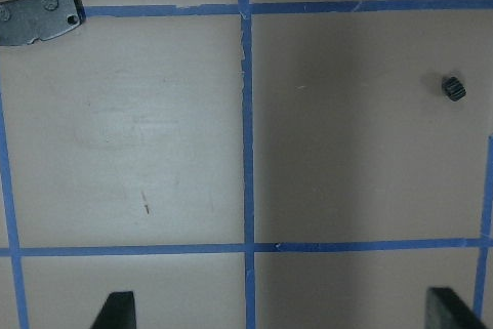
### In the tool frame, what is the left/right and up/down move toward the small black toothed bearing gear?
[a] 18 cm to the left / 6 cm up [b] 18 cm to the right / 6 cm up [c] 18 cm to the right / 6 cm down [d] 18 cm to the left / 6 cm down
b

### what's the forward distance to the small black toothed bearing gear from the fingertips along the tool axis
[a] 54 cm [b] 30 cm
b

